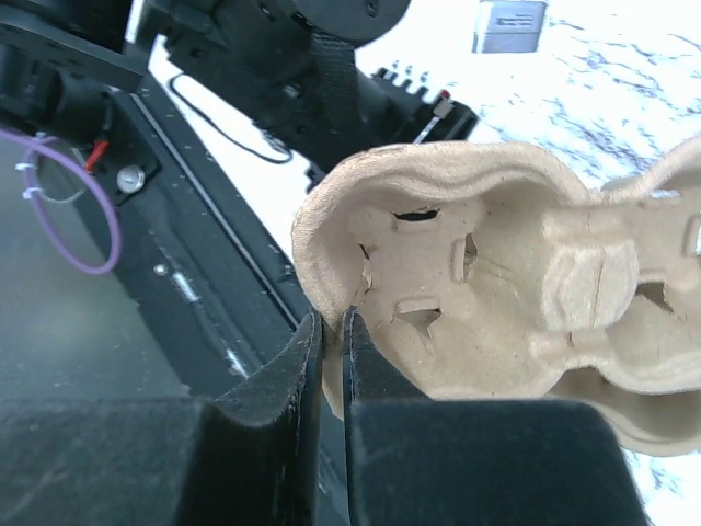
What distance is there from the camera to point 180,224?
430mm

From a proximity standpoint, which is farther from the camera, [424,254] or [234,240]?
[234,240]

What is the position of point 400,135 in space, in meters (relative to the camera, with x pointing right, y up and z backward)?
(0.025, 0.069, -0.229)

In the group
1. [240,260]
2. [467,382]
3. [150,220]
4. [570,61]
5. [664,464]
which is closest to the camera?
[467,382]

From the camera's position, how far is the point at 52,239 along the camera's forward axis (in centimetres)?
46.9

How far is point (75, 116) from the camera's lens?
414 mm

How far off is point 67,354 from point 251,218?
25.6cm

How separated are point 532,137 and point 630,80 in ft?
0.261

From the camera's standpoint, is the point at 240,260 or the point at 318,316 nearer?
the point at 318,316

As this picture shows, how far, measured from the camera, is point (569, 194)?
13.6 cm

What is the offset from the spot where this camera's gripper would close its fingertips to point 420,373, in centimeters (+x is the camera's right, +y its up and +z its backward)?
(3.1, -2.0, -1.1)

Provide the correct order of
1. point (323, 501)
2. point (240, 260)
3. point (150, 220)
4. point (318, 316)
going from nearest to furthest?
point (323, 501), point (318, 316), point (240, 260), point (150, 220)

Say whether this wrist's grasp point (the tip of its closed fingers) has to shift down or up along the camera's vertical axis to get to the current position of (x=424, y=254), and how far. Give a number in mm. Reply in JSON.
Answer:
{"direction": "up", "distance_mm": 24}

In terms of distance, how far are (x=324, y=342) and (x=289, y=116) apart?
0.455 feet

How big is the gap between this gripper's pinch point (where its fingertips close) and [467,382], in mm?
54

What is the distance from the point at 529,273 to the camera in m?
0.154

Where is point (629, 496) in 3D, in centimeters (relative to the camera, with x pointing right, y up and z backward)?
(2.0, -1.7, -3.1)

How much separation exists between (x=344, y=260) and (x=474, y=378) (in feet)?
0.220

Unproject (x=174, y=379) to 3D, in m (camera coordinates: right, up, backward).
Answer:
(-0.174, -0.111, -0.417)

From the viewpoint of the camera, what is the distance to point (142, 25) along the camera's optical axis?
0.167 meters

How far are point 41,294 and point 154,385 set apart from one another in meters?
0.181

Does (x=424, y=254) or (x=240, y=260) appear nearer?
(x=424, y=254)

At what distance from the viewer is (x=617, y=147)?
32.2 centimetres

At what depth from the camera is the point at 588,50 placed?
13.07 inches

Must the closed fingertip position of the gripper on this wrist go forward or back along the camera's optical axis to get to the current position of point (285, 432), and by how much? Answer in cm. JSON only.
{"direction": "back", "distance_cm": 9.8}

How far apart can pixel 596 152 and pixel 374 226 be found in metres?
0.260

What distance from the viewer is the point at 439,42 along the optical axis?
0.366 meters
